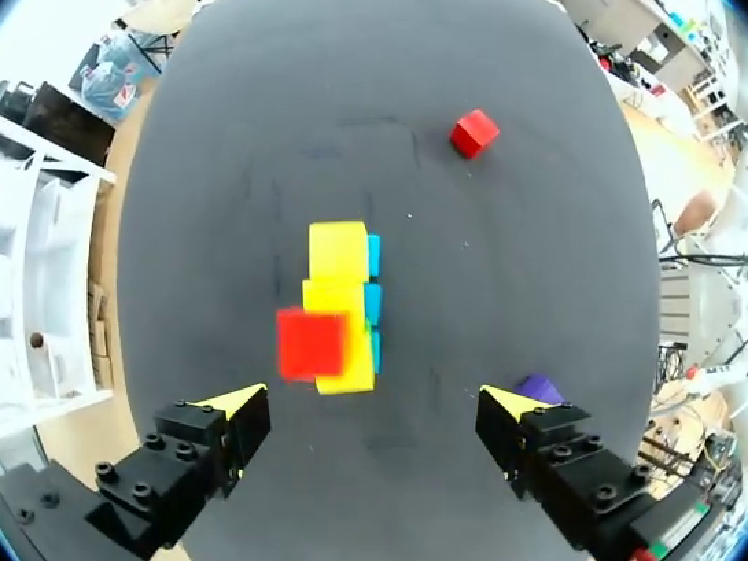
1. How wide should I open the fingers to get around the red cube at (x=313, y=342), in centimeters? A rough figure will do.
3 centimeters
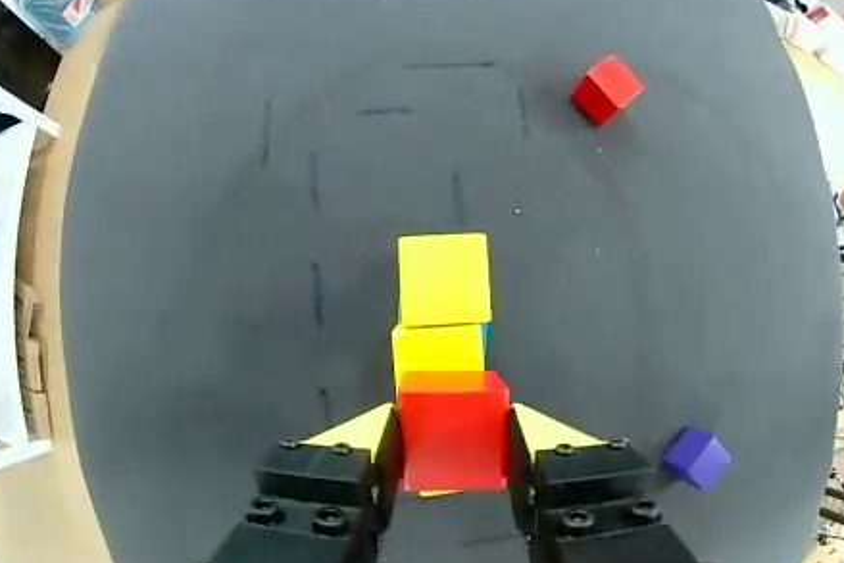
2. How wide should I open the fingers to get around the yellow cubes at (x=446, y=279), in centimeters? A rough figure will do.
3 centimeters
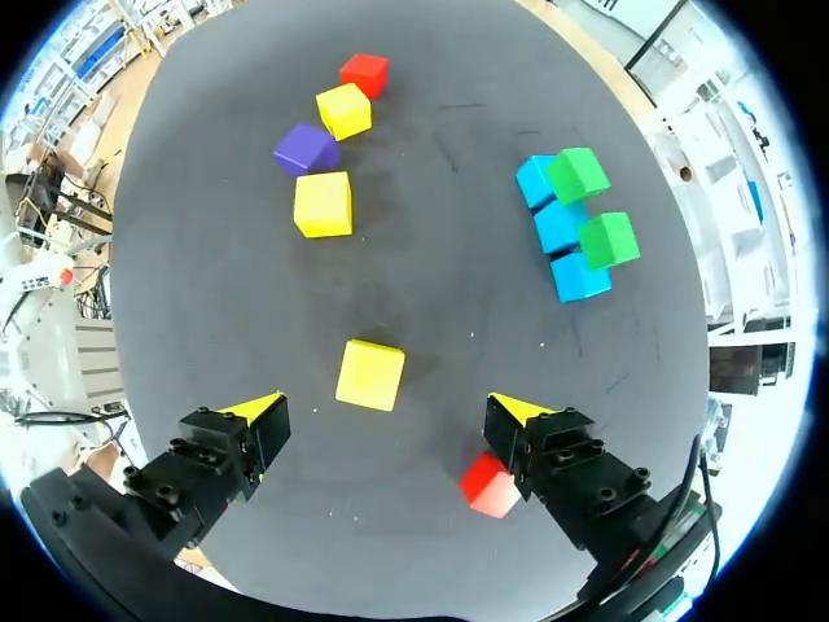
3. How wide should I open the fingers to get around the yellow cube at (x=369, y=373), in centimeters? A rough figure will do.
3 centimeters
